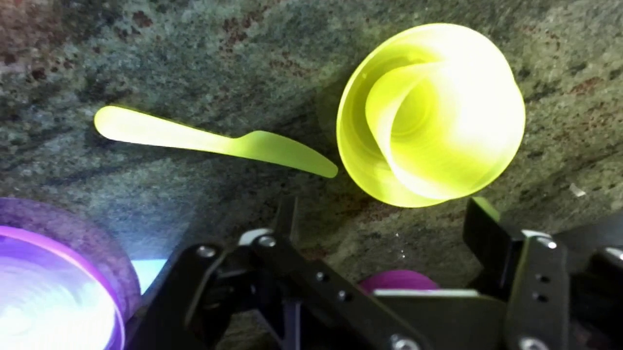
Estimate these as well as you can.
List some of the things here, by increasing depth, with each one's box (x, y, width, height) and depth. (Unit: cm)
yellow plastic knife: [94, 106, 244, 72]; 24.3 cm
yellow plastic cup: [337, 24, 188, 183]; 26.9 cm
purple plastic object: [0, 198, 142, 123]; 27.6 cm
purple plastic object: [0, 226, 125, 124]; 29.1 cm
purple plastic object: [359, 270, 80, 24]; 30.6 cm

